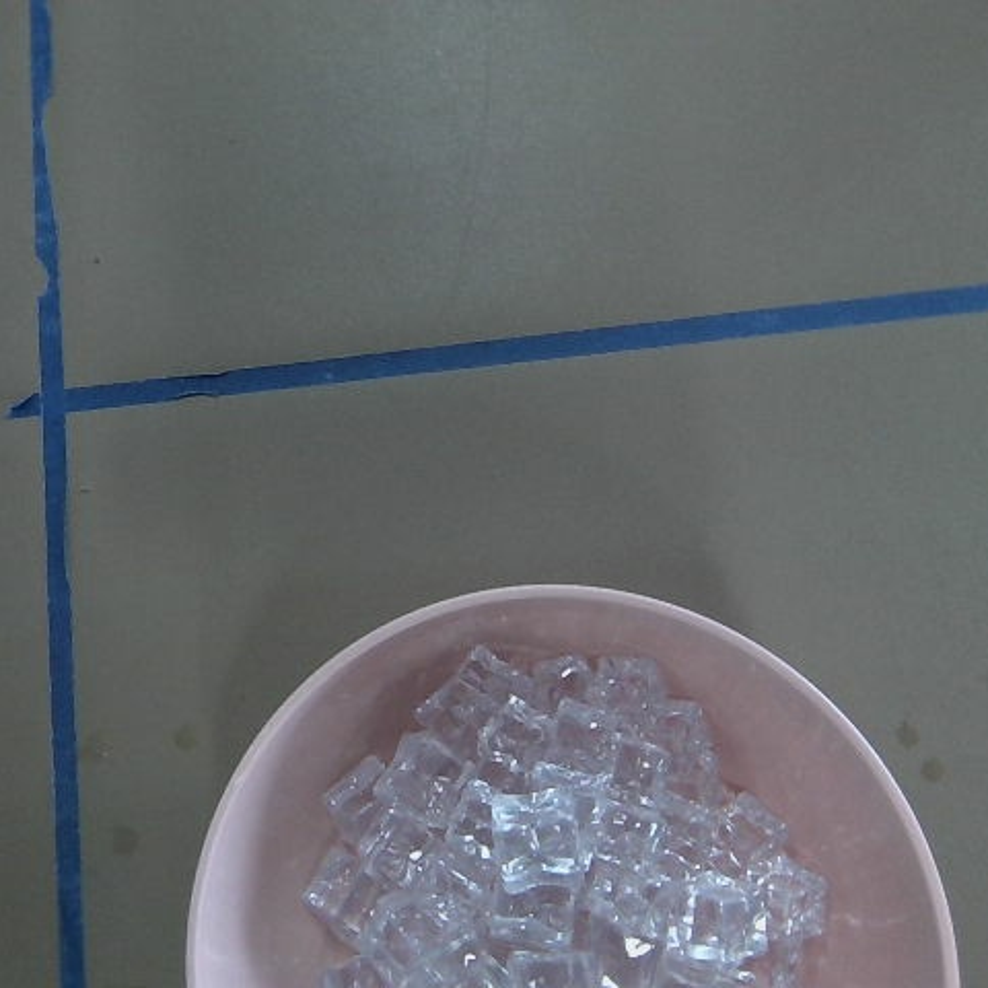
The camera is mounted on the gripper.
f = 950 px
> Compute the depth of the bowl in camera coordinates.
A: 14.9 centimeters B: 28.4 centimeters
B
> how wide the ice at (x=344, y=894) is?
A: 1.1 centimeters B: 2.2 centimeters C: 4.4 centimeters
B
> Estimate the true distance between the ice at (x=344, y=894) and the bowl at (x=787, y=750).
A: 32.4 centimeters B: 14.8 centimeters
B
